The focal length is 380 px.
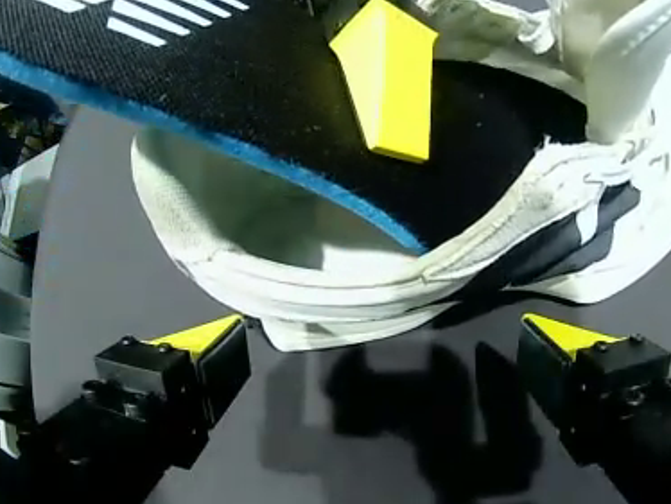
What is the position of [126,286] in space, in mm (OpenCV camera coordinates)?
(-144, 29, 235)

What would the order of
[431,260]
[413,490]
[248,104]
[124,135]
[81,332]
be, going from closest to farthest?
1. [248,104]
2. [431,260]
3. [413,490]
4. [81,332]
5. [124,135]

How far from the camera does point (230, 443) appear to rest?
0.19m

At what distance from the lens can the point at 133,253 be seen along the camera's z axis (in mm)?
240

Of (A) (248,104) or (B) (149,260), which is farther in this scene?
(B) (149,260)

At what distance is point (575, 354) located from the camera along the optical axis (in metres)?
0.07

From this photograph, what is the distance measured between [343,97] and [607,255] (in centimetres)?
14.1

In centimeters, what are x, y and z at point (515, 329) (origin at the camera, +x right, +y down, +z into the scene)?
(8.6, 4.0, 16.8)

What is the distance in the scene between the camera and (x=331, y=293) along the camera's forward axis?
10.8cm

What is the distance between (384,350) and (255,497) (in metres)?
0.11

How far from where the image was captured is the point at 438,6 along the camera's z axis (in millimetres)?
93

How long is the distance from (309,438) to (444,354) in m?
0.08

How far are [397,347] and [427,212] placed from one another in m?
0.10

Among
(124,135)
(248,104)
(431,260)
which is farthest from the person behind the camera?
(124,135)

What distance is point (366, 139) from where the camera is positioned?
0.09 m

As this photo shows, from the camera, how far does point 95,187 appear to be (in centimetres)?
27.3

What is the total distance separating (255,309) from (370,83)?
0.07 meters

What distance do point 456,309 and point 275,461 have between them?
12.4cm

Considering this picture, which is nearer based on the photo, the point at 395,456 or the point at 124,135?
the point at 395,456

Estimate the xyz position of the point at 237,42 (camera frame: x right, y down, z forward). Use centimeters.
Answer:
(-2.2, -4.3, 7.0)

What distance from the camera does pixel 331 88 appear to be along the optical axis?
85 mm

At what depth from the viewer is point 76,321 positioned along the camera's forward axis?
0.24 meters

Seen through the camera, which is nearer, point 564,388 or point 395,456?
point 564,388
